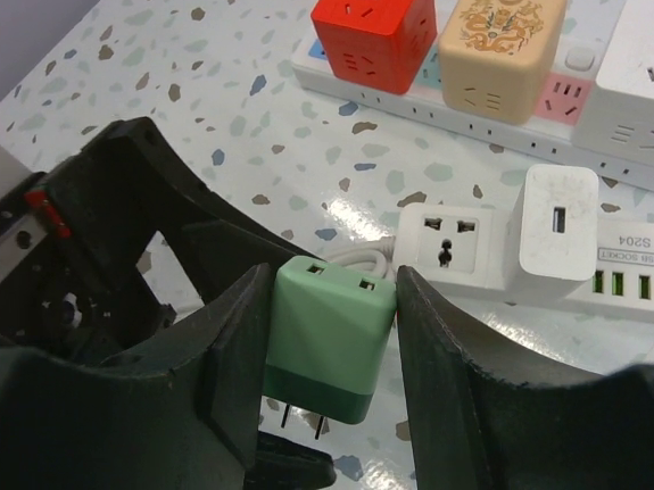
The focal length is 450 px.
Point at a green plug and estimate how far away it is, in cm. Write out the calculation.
Pixel: (332, 316)
Opposite edges: (305, 409), (343, 267)
Size in pixels = √((343 − 305)² + (409 − 267)²) = 147 px
True size ≈ 4.7 cm
Depth = focal length × true size / size in pixels = 450 × 4.7 / 147 = 14.4 cm
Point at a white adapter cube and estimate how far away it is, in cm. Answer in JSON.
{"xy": [638, 109], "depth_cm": 21.4}
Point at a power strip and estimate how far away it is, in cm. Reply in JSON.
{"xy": [541, 138], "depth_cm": 27.5}
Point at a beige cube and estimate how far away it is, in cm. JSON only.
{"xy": [499, 40], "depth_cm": 23.5}
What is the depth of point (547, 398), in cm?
4.5
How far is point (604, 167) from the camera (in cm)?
27.1
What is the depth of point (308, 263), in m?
0.151
